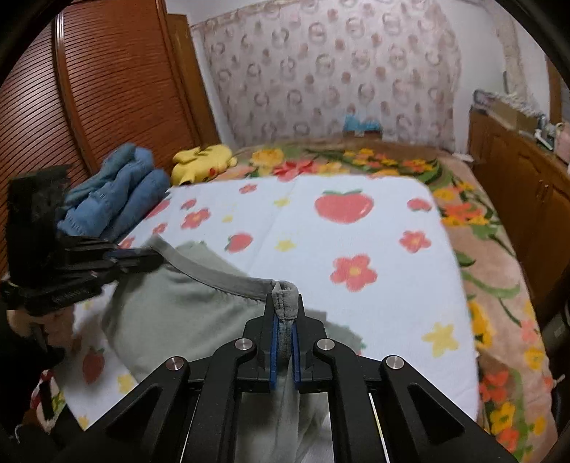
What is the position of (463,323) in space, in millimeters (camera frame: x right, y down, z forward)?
(152, 75, 135)

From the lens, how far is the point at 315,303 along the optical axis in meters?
0.189

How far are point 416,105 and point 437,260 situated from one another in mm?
1881

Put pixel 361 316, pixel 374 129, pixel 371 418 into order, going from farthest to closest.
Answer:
1. pixel 374 129
2. pixel 361 316
3. pixel 371 418

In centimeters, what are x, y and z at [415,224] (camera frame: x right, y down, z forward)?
(15.8, -1.1, 24.1)

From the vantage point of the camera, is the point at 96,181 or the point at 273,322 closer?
the point at 273,322

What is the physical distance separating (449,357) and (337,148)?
4.087 ft

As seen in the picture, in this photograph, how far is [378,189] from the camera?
31.3 cm

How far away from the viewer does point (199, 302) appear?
0.180 metres

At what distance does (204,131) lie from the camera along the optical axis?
130.0cm

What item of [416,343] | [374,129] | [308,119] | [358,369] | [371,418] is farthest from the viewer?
[308,119]

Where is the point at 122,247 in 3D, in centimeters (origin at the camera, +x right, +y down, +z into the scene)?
(-29.5, 2.4, 33.2)

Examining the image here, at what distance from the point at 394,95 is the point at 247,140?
4.896 feet

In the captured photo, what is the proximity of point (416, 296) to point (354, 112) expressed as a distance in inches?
76.29

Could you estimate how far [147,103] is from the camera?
2.814ft

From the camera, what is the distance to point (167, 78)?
93.1 centimetres

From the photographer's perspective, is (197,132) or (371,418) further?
(197,132)

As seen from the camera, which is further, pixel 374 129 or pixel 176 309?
pixel 374 129

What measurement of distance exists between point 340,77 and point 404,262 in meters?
1.912

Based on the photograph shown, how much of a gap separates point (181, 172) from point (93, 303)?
35.57 inches

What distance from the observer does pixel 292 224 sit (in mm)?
284

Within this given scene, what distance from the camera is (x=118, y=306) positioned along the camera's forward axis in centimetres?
17.7

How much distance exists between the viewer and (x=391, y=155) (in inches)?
41.91
